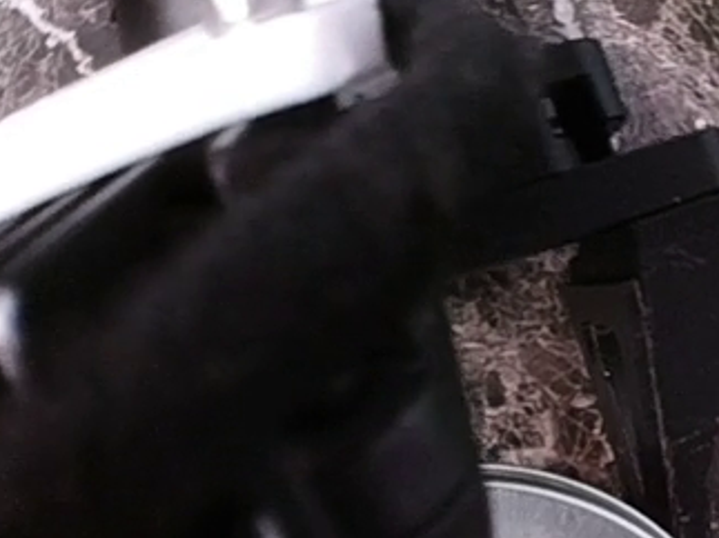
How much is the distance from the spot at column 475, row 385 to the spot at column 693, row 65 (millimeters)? 95 mm.
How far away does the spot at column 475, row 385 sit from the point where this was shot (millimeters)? 164 mm.
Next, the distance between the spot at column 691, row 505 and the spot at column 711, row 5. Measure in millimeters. 131 mm.
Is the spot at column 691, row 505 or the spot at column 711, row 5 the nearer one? The spot at column 691, row 505.
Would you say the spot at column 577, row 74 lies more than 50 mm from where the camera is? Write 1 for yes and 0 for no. 1
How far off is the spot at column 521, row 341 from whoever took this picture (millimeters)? 164 mm.
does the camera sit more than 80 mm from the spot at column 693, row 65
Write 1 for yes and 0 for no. 1
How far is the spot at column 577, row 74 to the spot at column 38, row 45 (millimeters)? 174 mm.
